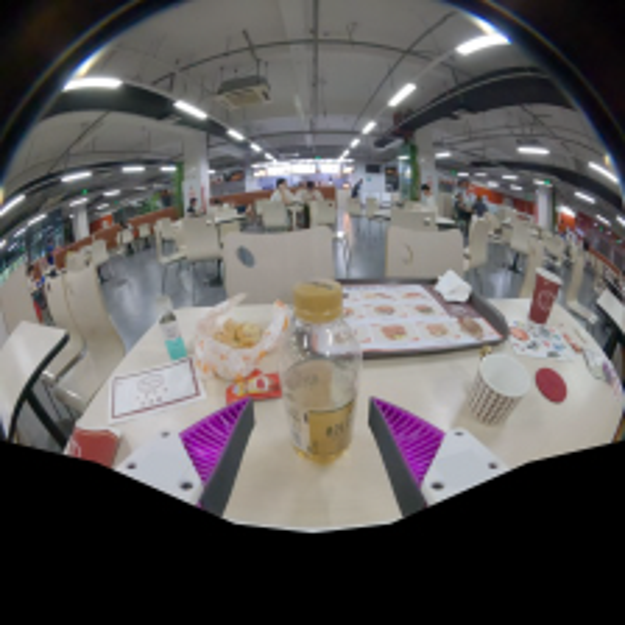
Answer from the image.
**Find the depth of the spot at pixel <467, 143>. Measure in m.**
4.56 m

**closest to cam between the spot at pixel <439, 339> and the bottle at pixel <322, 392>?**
The bottle at pixel <322, 392>

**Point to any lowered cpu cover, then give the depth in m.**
I can't find the lowered cpu cover in this picture.

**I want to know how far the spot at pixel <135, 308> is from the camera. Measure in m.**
2.33 m

